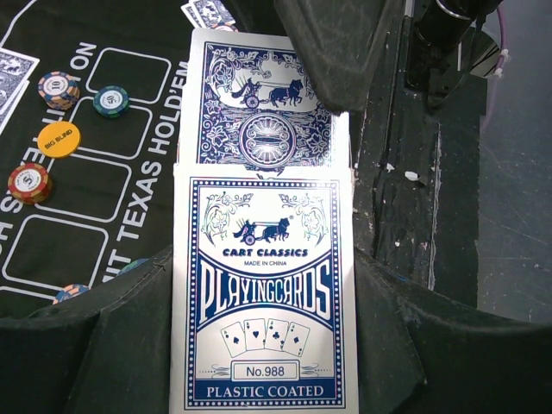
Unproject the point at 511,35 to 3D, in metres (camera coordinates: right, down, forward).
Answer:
(0.365, -0.263, 0.505)

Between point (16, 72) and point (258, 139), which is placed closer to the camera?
point (258, 139)

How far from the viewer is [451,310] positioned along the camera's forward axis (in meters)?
0.08

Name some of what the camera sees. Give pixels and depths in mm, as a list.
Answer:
- yellow disc [59,139]: 393 mm
- blue-backed card [260,112]: 132 mm

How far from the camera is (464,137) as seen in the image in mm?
440

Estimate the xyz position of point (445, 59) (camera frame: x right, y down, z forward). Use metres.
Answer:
(0.248, -0.212, 0.472)

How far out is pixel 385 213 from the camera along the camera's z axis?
404 millimetres

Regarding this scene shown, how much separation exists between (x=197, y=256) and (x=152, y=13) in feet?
1.55

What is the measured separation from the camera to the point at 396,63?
1.557 feet

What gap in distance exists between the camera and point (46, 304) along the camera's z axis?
33.8 centimetres

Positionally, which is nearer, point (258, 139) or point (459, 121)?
point (258, 139)

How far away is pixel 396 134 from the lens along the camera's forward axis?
43.7cm

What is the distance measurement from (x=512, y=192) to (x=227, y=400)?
470 mm

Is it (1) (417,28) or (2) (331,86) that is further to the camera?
(1) (417,28)

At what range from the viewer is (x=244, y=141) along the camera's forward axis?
0.424 ft

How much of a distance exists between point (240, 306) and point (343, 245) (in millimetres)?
44

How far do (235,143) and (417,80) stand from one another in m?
0.43

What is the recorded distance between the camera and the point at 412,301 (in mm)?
84
